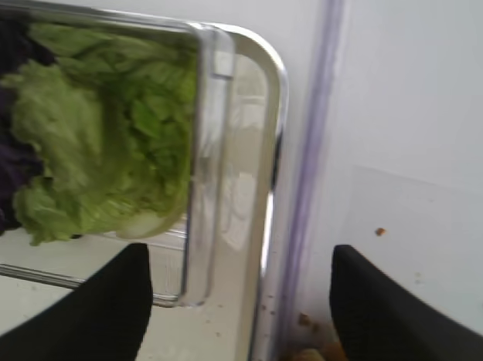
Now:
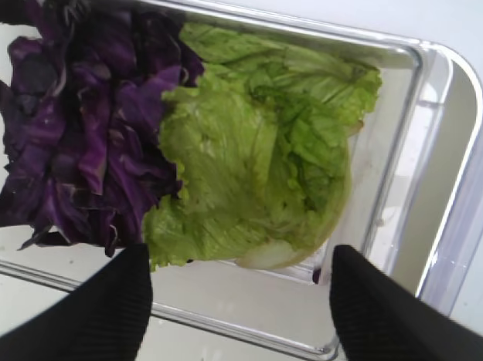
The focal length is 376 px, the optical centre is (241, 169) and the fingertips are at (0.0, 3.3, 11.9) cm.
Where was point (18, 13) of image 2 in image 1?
out of view
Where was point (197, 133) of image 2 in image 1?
[43, 115]
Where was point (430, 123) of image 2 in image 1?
[227, 92]
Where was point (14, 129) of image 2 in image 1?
out of view
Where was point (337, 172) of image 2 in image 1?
[174, 142]
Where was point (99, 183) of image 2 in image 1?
out of view
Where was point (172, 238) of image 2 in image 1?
[49, 214]
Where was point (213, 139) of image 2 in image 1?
[55, 119]
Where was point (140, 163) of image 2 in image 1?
[11, 148]
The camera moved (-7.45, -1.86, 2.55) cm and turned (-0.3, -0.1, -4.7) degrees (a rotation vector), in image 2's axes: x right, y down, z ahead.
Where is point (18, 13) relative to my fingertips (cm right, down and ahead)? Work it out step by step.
Same point in image 1: out of view, so can't triangulate
Estimated depth ≈ 17.9 cm
Right of the camera = (x - centre x) * depth / focal length = (18 - 241) * 17.9 / 376 = -10.6 cm
Down from the camera = (y - centre y) * depth / focal length = (13 - 169) * 17.9 / 376 = -7.4 cm
From the fingertips = (right, down, depth) - fingertips = (-10.6, -7.4, 17.9) - (0.0, 3.3, 11.9) = (-10.6, -10.7, 6.0) cm
Between the fingers? no
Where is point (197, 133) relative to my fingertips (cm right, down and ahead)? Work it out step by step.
Same point in image 1: (43, 115)
Lens distortion: small
Without the rotation = (43, 115) rotated by (0.3, 0.1, 4.7) degrees = (49, 97)
Shift in x = 49 - 197 = -148 px
Pixels from centre = 49 - 241 = -192 px
Depth = (focal length * move right - pixels from centre * move ahead) / shift = (376 * (-7.45) - (-192) * 2.55) / (-148) = (-2801.2 - (-489.6)) / (-148) = -2311.6 / (-148) = 15.6 cm
Right of the camera = (x - centre x) * depth / focal length = (197 - 241) * 15.6 / 376 = -1.8 cm
Down from the camera = (y - centre y) * depth / focal length = (133 - 169) * 15.6 / 376 = -1.5 cm
From the fingertips = (right, down, depth) - fingertips = (-1.8, -1.5, 15.6) - (0.0, 3.3, 11.9) = (-1.8, -4.8, 3.7) cm
Between the fingers? no
